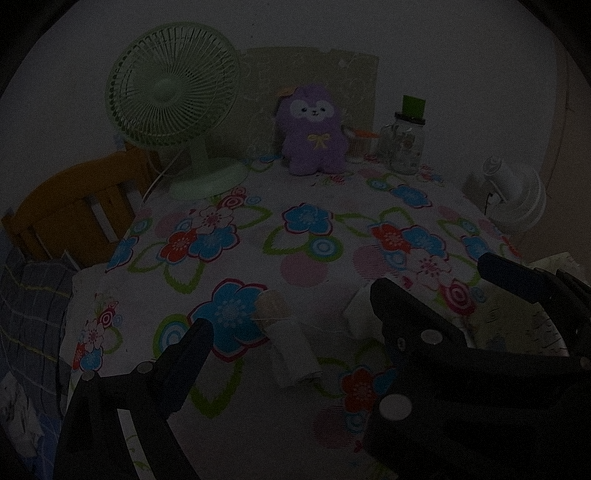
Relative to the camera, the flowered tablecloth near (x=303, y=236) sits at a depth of 29.7cm.
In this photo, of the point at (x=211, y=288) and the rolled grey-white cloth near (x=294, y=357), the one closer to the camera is the rolled grey-white cloth near (x=294, y=357).
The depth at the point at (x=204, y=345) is 10.2cm.
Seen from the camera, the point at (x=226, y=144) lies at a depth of 48.7cm.
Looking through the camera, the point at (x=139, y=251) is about 28.3cm away.
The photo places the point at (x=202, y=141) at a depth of 37.0cm.
